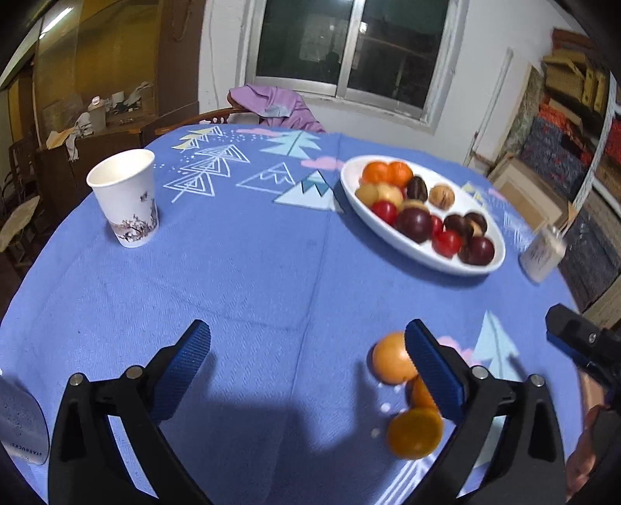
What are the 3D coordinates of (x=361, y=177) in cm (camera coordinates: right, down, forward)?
(7.9, -11.3, 32.7)

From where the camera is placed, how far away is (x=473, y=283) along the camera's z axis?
0.238 m

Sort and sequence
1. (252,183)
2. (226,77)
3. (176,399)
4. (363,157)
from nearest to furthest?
(176,399) → (252,183) → (363,157) → (226,77)

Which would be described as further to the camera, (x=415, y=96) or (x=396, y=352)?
(x=415, y=96)

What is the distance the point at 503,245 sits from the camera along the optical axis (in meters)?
0.246

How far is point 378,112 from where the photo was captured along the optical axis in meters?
1.139

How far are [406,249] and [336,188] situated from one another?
15.1 cm

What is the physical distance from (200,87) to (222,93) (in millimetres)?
149

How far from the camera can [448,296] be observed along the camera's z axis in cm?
21.8

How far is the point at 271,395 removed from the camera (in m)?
0.136

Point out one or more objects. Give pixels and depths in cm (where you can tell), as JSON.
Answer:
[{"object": "white oval plate", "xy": [472, 268], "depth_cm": 19.8}, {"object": "paper cup", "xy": [126, 196], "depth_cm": 16.0}, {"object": "drink can", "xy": [543, 253]}]

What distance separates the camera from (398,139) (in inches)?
47.21

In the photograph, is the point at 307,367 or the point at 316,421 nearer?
the point at 316,421

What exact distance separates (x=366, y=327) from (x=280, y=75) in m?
1.470

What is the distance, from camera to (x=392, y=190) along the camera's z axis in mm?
261

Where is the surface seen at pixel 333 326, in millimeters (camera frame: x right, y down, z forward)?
(21, 55, 180)

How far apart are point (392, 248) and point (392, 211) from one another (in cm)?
4.3

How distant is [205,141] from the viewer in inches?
15.60
